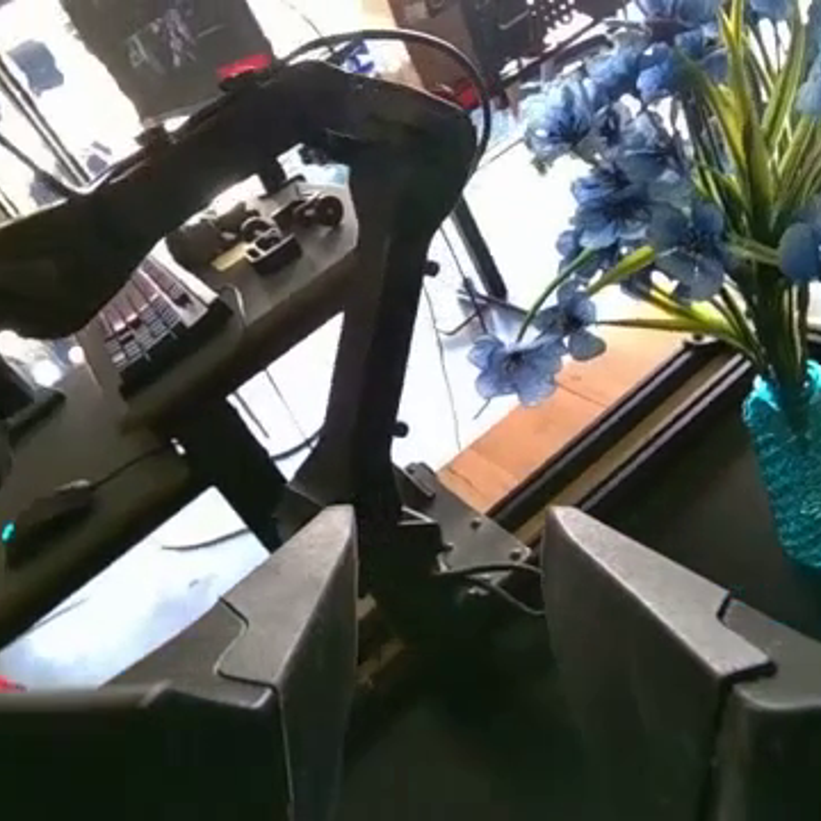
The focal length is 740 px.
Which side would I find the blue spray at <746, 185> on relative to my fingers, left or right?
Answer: Hmm, right.
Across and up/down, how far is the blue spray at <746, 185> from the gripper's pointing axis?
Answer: It's 4.8 in right and 1.5 in up in the gripper's frame.
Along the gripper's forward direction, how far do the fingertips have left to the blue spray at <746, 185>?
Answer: About 7.7 in along the axis.
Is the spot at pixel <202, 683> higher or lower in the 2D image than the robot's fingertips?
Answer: In the 2D image, the spot at pixel <202, 683> appears lower than the robot's fingertips.
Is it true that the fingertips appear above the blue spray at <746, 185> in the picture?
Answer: No.
